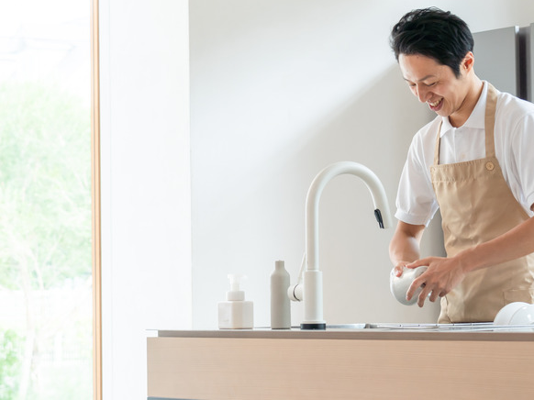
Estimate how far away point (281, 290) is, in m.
4.42
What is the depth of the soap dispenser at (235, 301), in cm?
441.8
